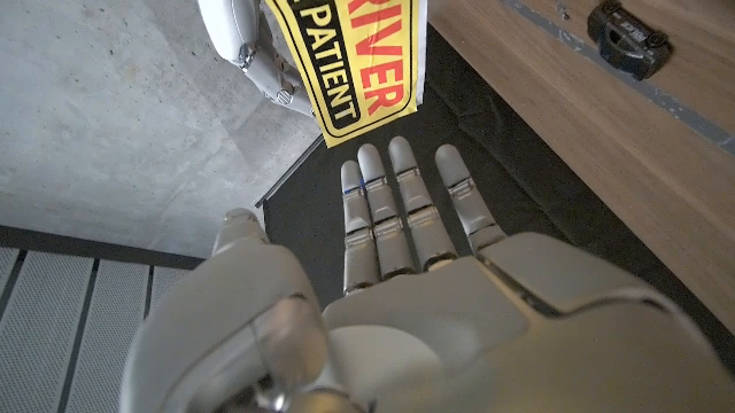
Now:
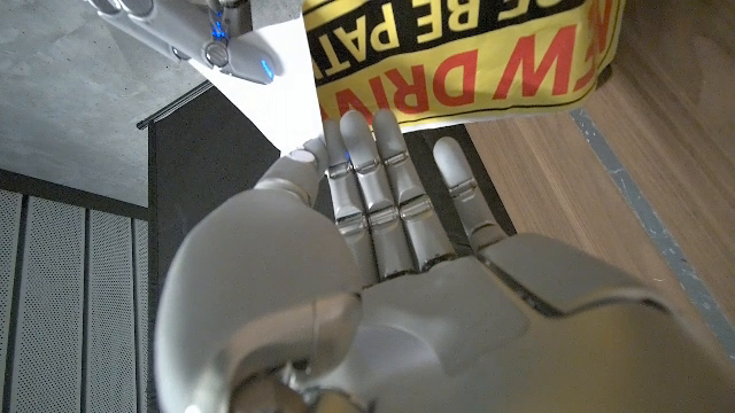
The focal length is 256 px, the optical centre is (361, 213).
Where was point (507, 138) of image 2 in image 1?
[586, 136]
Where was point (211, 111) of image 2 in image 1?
[305, 181]
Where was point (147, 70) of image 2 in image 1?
[259, 163]
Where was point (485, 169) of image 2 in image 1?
[573, 172]
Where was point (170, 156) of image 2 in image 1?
[279, 224]
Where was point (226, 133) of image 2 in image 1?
[316, 196]
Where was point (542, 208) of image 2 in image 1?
[655, 201]
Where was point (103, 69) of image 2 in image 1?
[234, 171]
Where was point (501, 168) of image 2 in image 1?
[590, 167]
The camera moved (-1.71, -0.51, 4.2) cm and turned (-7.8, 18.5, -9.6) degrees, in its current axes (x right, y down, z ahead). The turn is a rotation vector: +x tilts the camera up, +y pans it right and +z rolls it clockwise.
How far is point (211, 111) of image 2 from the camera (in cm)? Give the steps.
Same point in image 1: (305, 181)
Lens distortion: small, but non-square pixels can throw off triangulation
Depth ~ 78.3 cm
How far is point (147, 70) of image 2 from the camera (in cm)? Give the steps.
Same point in image 1: (259, 163)
Lens distortion: small, but non-square pixels can throw off triangulation
Depth ~ 81.8 cm
